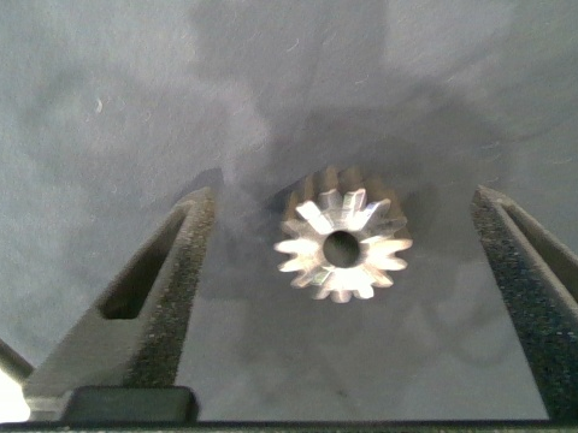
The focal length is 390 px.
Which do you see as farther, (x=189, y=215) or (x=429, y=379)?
(x=429, y=379)

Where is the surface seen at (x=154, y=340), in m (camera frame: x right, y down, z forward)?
(-0.027, 0.025, 0.079)

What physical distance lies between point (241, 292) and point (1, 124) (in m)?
0.107

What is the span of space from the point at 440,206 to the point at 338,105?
5.4cm

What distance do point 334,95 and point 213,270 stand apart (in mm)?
84

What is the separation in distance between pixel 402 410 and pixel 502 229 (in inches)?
5.06

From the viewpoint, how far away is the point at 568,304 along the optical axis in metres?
0.076

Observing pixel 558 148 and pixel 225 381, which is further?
pixel 225 381

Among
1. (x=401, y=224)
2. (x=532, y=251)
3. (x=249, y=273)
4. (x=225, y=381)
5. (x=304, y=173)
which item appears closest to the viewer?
(x=532, y=251)

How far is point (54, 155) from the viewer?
146mm

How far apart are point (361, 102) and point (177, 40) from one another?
0.206 ft

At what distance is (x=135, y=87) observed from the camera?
0.133 metres

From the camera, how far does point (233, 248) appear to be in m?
0.158

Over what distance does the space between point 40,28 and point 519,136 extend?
162 mm

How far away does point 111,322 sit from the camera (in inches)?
3.03

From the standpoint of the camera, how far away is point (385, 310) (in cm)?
16.6

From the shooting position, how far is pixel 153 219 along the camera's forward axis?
15.4 cm

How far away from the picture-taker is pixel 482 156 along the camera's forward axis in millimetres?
135

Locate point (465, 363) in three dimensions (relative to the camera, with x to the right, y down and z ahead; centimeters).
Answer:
(8.1, 6.8, 17.6)

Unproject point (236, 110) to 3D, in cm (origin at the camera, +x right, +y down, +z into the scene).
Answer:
(-1.8, -3.6, 13.4)

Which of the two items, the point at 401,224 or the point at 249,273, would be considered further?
the point at 249,273

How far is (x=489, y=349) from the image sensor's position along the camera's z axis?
172 mm

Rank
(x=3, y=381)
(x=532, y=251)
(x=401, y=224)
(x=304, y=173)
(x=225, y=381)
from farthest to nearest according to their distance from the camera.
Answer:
(x=3, y=381), (x=225, y=381), (x=304, y=173), (x=401, y=224), (x=532, y=251)
